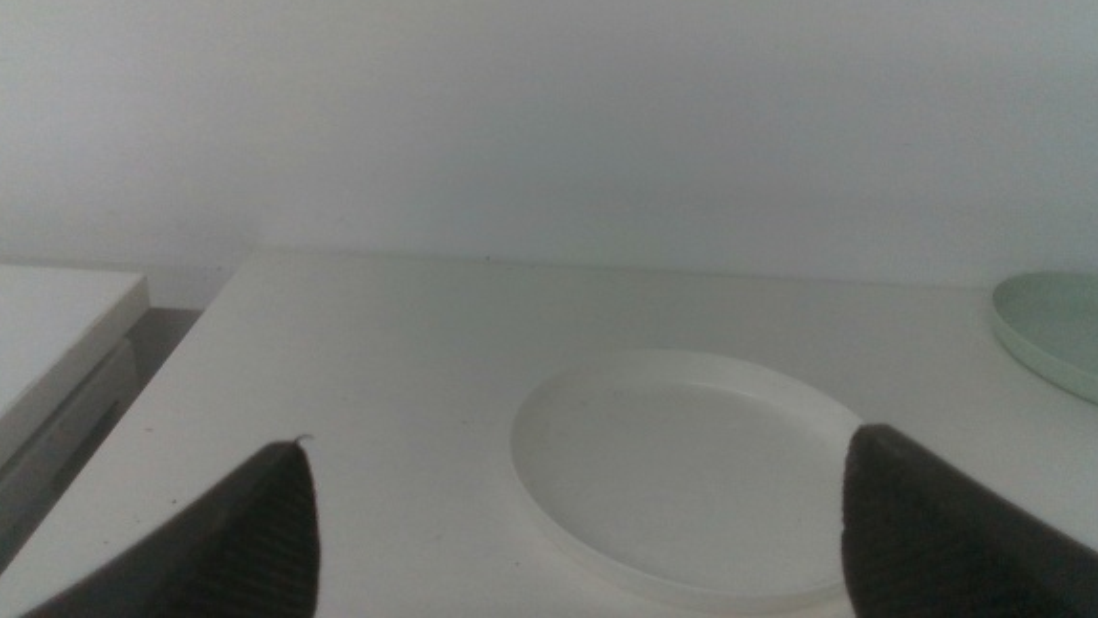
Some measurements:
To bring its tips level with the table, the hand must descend 0.19 m.
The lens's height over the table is 0.27 m.
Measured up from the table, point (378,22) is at 0.17 m.
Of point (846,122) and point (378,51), point (846,122) is lower.
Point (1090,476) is 0.00 m above the table.
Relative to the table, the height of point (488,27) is 0.17 m.
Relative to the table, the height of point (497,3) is 0.19 m.
